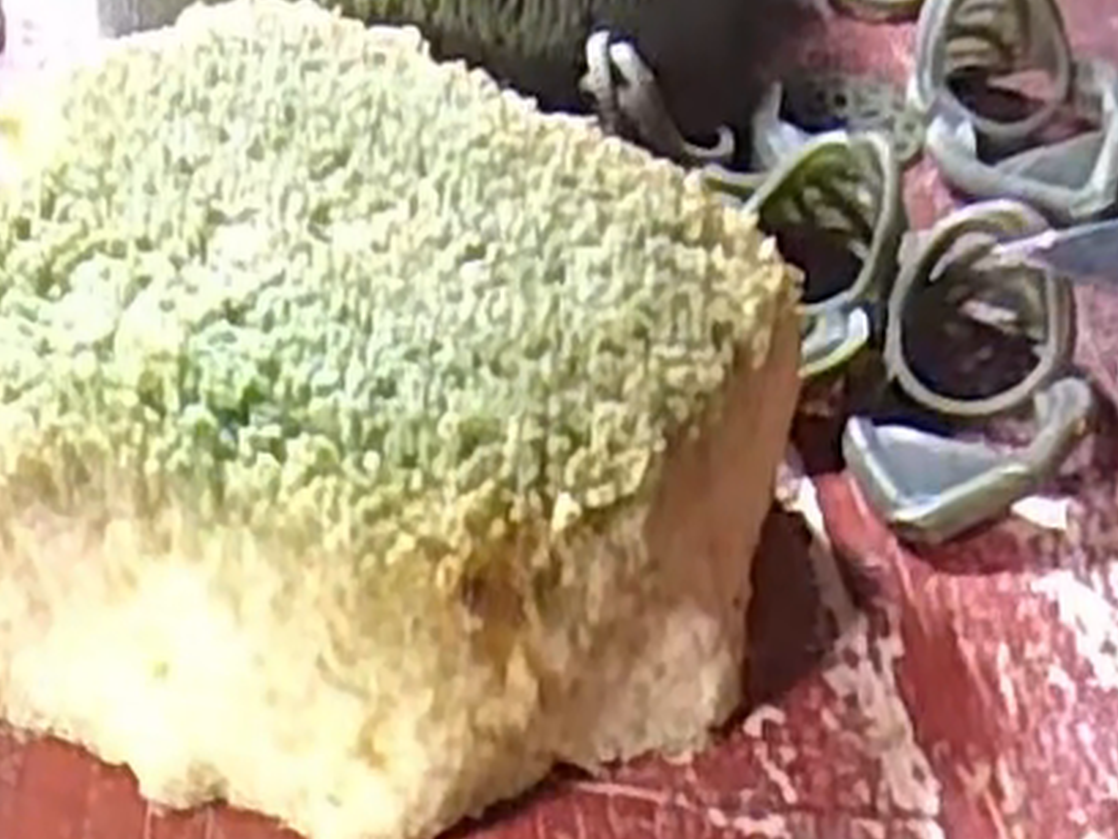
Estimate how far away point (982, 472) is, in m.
0.21
